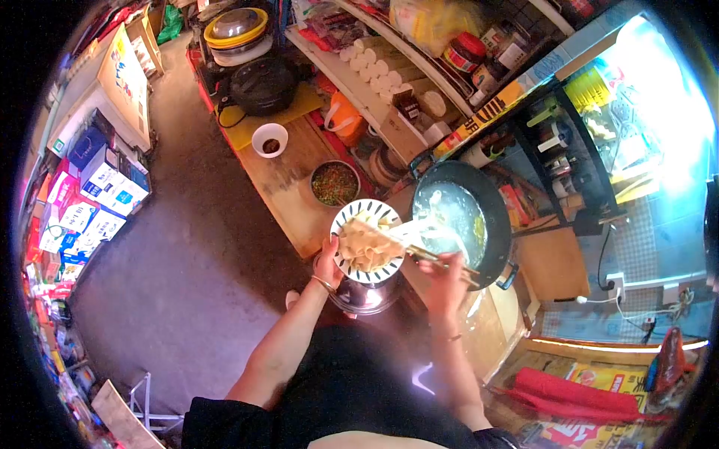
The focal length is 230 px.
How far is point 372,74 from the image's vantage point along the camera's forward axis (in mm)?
707

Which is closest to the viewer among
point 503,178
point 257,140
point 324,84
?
point 503,178

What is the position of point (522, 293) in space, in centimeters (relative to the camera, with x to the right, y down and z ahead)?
(73.9, 29.2, 93.2)

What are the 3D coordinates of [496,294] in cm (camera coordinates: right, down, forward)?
(53.1, 25.5, 85.8)

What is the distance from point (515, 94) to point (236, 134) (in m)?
1.050

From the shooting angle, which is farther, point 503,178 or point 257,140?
point 257,140

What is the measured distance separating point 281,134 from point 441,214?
2.307 ft

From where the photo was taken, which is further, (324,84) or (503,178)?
(324,84)

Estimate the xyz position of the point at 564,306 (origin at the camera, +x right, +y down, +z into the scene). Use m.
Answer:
(0.987, 0.373, 0.835)

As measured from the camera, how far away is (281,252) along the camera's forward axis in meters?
1.362

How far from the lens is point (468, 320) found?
2.585ft

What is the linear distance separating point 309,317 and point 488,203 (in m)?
0.670

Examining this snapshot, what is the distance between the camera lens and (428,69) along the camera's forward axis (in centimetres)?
44.0

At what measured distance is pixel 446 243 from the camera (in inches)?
26.32

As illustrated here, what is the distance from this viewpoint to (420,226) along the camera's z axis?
2.097ft

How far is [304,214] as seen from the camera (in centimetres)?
89.9

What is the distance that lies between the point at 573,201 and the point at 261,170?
1.178 m

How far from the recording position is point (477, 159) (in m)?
0.748

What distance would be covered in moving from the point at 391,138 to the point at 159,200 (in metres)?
1.640

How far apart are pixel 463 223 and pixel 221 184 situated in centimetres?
144.8

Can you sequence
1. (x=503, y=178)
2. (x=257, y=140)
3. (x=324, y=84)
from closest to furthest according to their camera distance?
1. (x=503, y=178)
2. (x=257, y=140)
3. (x=324, y=84)

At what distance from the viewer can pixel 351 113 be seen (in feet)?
2.819
